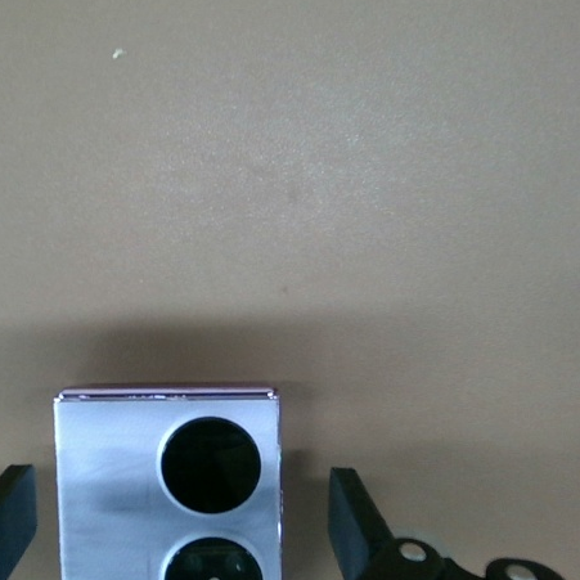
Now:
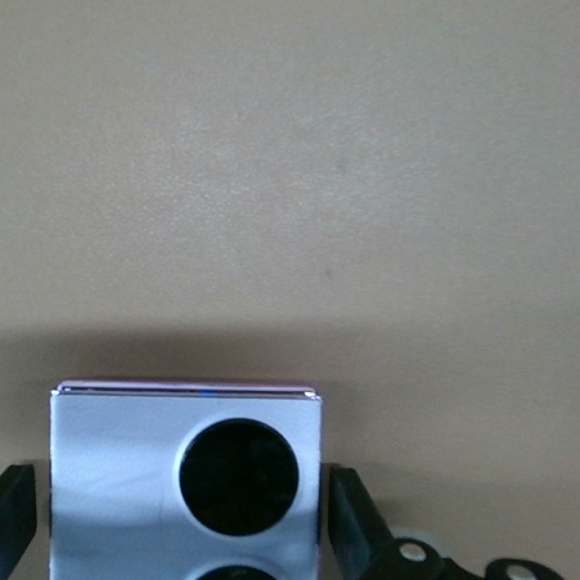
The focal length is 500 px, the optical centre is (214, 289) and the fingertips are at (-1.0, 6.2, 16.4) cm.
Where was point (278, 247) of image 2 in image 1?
[241, 268]
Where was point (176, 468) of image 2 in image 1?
[158, 458]
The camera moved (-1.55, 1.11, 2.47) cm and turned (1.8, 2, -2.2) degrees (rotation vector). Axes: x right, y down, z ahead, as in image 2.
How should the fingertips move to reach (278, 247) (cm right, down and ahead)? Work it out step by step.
Same point in image 1: (241, 268)
Lens distortion: small
With the camera's turn undone = (241, 268) rotated by (-1.8, -2, 2.2) degrees = (224, 284)
Disparity in x = 224 − 278 = -54 px
Pixels from centre = 224 − 214 = 10 px
Depth = (focal length × move right − pixels from centre × move ahead) / disparity = (500 × (-1.55) − 10 × 2.47) / (-54) = (-775 − 24.7) / (-54) = -799.7 / (-54) = 14.8 cm
Right of the camera = (x − centre x) × depth / focal length = (278 − 214) × 14.8 / 500 = 1.9 cm
Down from the camera = (y − centre y) × depth / focal length = (247 − 289) × 14.8 / 500 = -1.2 cm
Offset = (right, down, depth) − fingertips = (1.9, -1.2, 14.8) − (-1.0, 6.2, 16.4) = (2.9, -7.4, -1.6) cm
Would the fingertips close on that exact spot? no
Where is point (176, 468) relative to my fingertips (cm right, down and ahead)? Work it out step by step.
Same point in image 1: (158, 458)
Lens distortion: small
With the camera's turn undone = (158, 458) rotated by (-1.8, -2, 2.2) degrees = (133, 474)
Disparity in x = 133 − 176 = -43 px
Pixels from centre = 133 − 214 = -81 px
Depth = (focal length × move right − pixels from centre × move ahead) / disparity = (500 × (-1.55) − (-81) × 2.47) / (-43) = (-775 − (-200.07)) / (-43) = -574.93 / (-43) = 13.4 cm
Right of the camera = (x − centre x) × depth / focal length = (176 − 214) × 13.4 / 500 = -1.0 cm
Down from the camera = (y − centre y) × depth / focal length = (468 − 289) × 13.4 / 500 = 4.8 cm
Offset = (right, down, depth) − fingertips = (-1.0, 4.8, 13.4) − (-1.0, 6.2, 16.4) = (0.0, -1.4, -3.0) cm
Would the fingertips close on that exact spot? maybe
